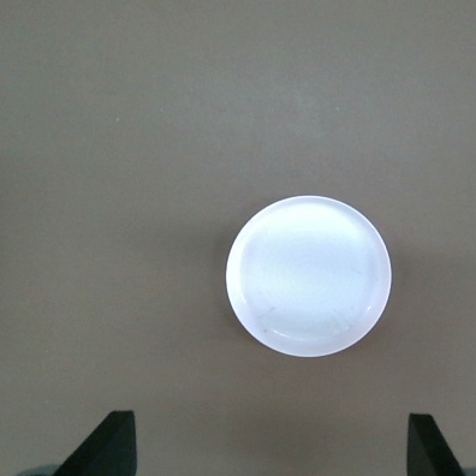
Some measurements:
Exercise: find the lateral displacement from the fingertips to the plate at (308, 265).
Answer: 1.5 cm to the right, more or less.
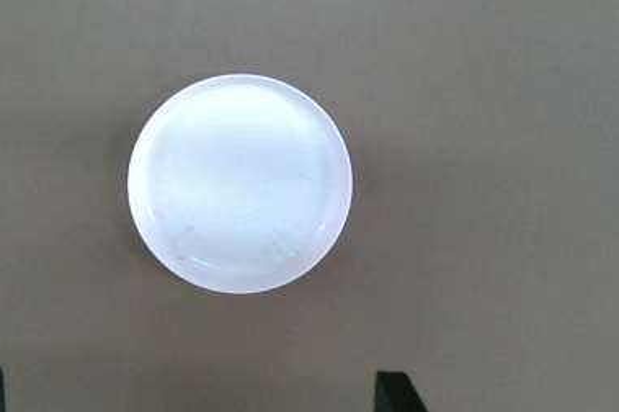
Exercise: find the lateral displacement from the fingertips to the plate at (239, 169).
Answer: 1.5 cm to the right, more or less.
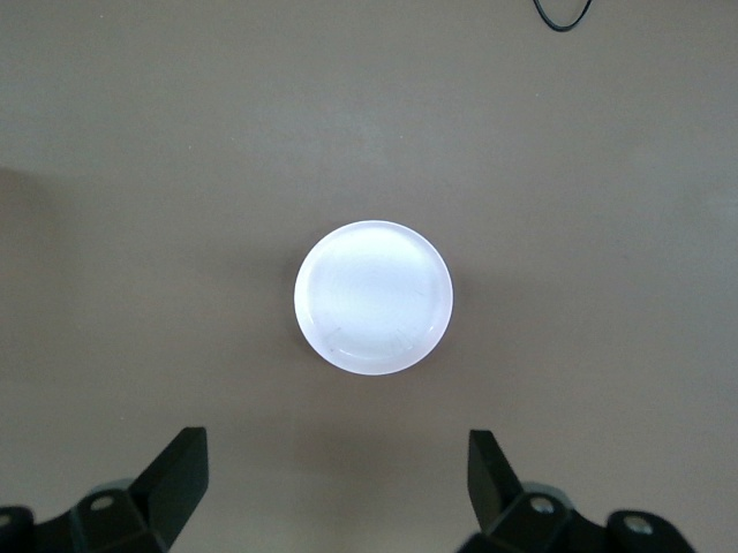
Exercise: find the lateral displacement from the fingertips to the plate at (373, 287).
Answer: 1.5 cm to the right, more or less.
